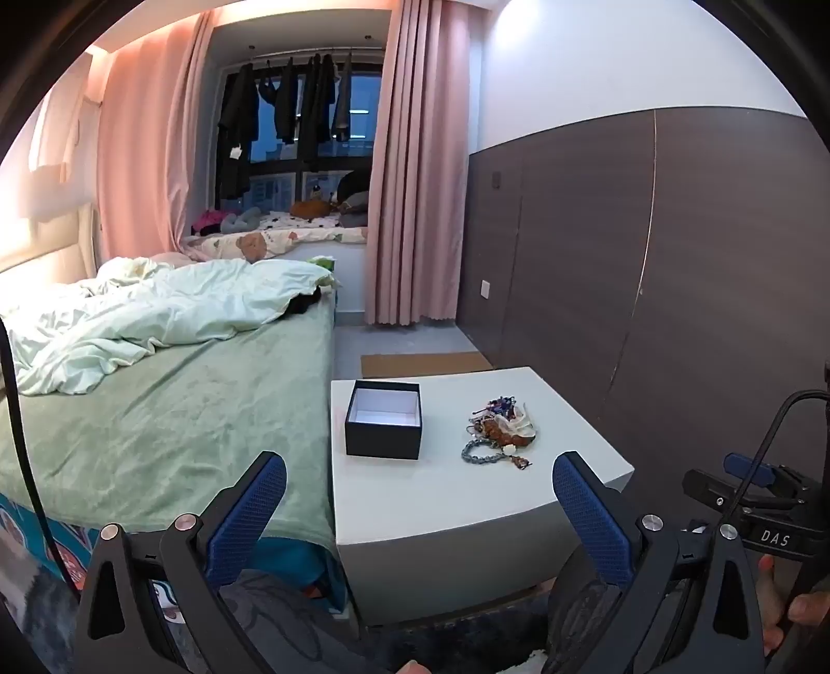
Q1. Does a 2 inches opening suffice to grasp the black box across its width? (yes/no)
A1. No

